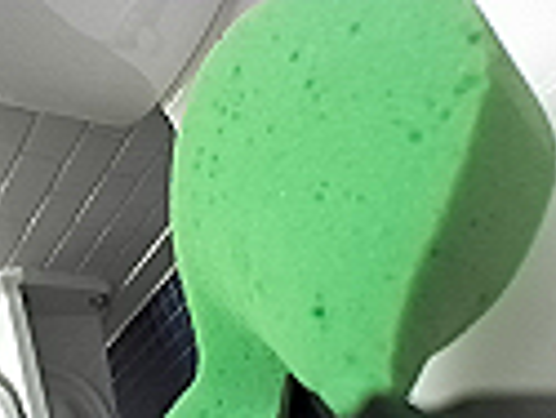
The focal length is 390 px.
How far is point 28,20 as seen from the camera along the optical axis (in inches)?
13.95

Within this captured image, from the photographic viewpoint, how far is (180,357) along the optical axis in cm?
103.5

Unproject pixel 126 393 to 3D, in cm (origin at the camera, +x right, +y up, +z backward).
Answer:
(-46.1, -56.4, -115.2)

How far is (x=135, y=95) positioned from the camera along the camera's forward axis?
0.46m

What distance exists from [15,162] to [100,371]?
1.881ft

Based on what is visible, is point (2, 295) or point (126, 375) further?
point (126, 375)

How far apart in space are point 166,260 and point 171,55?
736 millimetres

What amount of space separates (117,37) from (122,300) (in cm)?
89.2

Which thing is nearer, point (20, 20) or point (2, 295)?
point (20, 20)

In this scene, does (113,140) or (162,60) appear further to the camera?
(113,140)

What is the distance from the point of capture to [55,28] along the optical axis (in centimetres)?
36.8

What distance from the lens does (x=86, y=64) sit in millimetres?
405

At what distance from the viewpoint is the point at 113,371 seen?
3.978 ft

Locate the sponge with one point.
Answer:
(340, 188)

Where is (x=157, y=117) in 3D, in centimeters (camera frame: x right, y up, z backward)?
(-23.1, 17.5, -73.6)

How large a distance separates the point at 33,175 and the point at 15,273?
282 mm

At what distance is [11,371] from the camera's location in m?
0.71

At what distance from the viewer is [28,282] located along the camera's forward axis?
2.744ft
